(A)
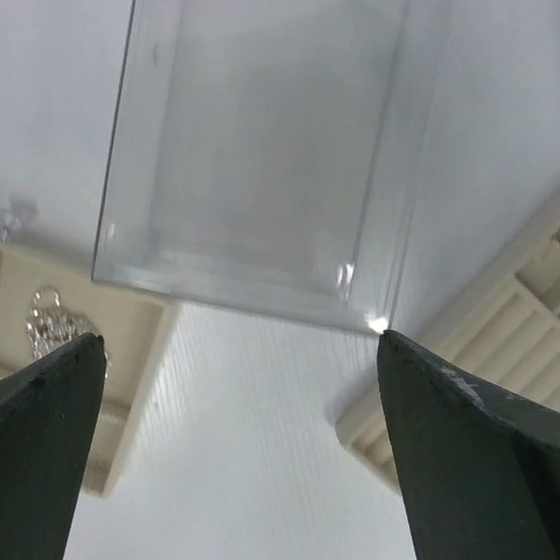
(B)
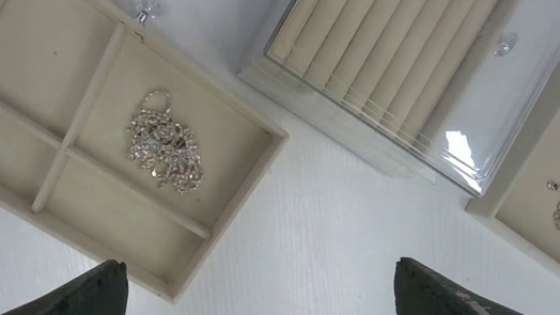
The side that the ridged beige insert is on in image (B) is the right.
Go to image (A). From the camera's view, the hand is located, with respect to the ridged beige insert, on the left.
